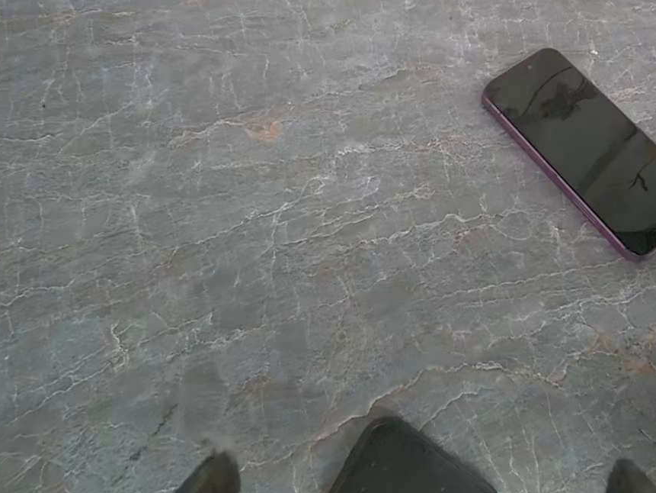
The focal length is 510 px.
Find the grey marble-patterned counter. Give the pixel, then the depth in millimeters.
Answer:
[148,133], 346 millimeters

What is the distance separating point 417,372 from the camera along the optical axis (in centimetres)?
26.8

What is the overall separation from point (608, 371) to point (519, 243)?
3.14 inches

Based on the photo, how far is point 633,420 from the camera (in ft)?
0.81

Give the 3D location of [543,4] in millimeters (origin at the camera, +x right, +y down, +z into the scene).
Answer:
(170, -178, 363)

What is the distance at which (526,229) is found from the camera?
291mm

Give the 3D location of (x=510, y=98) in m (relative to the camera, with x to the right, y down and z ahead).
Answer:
(0.123, -0.092, 0.319)

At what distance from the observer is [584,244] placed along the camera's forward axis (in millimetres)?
283

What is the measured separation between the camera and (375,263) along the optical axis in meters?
0.29

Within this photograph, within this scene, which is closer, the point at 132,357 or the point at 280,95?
the point at 132,357

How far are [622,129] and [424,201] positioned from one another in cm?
14.0

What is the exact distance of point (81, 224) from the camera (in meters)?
0.32

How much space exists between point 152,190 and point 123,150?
3.6cm

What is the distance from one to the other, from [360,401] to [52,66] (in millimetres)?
296

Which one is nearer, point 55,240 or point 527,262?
point 527,262

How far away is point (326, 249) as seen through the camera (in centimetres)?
30.1

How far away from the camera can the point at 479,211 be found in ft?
0.98

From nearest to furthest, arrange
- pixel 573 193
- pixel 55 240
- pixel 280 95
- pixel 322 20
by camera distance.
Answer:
pixel 573 193 → pixel 55 240 → pixel 280 95 → pixel 322 20
